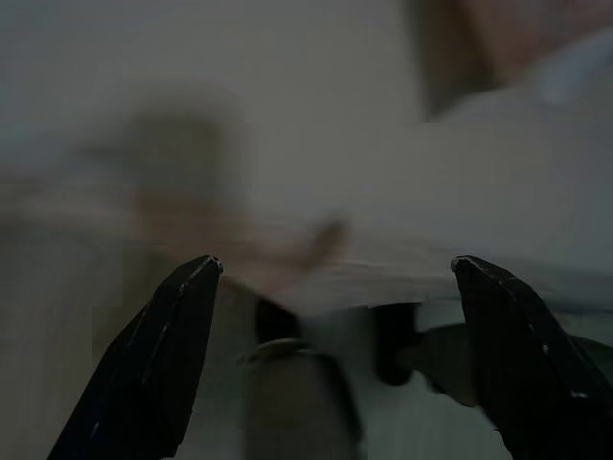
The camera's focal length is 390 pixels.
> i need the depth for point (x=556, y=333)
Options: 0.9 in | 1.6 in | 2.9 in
2.9 in
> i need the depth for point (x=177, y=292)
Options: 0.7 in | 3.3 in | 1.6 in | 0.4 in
3.3 in
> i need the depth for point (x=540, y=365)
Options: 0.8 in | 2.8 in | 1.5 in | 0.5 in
2.8 in
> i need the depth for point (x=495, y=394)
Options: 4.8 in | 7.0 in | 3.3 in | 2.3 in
3.3 in
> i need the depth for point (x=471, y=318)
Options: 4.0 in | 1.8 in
4.0 in
